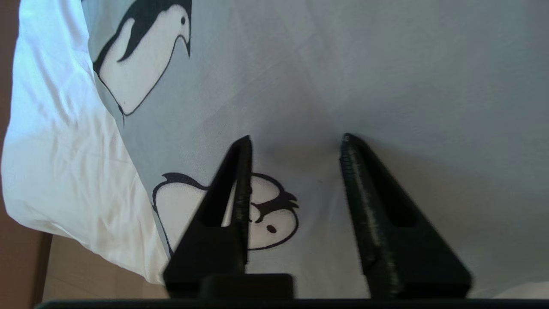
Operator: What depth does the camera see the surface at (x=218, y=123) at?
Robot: That's 0.138 m.
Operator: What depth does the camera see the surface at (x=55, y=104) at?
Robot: That's 0.408 m.
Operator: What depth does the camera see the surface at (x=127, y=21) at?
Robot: That's 0.179 m.
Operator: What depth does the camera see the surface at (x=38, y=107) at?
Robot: That's 0.424 m.
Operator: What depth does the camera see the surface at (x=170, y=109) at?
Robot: That's 0.159 m.
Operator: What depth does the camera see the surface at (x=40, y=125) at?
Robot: That's 0.420 m.
